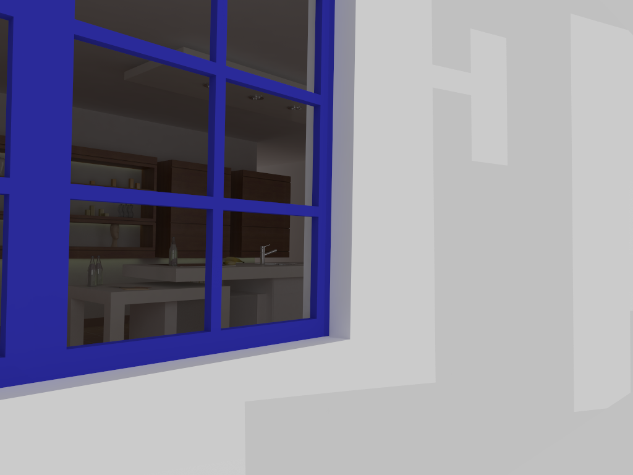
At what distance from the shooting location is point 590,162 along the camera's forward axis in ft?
10.5

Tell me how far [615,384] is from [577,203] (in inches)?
53.2

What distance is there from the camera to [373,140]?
170 cm

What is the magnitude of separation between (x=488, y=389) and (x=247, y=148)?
247 inches

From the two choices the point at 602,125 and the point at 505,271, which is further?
the point at 602,125

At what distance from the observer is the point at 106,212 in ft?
21.0

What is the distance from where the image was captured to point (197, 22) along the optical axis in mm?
3754

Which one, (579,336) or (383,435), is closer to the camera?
(383,435)

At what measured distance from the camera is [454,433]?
2.07 m

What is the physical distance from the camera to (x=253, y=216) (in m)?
7.60

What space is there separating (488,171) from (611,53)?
75.2 inches

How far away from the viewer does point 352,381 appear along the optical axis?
5.36 feet

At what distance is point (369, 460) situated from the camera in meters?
1.70

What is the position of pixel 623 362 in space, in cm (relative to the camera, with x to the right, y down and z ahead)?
(207, 84, 370)

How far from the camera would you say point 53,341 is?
109cm

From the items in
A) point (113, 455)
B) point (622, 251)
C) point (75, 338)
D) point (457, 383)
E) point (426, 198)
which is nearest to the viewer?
point (113, 455)

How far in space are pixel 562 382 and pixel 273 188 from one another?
554 centimetres

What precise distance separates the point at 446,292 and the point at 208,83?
3370 millimetres

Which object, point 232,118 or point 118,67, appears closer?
point 118,67

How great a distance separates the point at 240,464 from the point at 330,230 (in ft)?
2.34

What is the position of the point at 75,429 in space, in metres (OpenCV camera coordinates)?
(-0.46, 0.36, 1.04)

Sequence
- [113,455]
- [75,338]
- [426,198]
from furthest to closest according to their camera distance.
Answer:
[75,338], [426,198], [113,455]

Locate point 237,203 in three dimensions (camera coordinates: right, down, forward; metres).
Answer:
(-0.21, -0.09, 1.43)
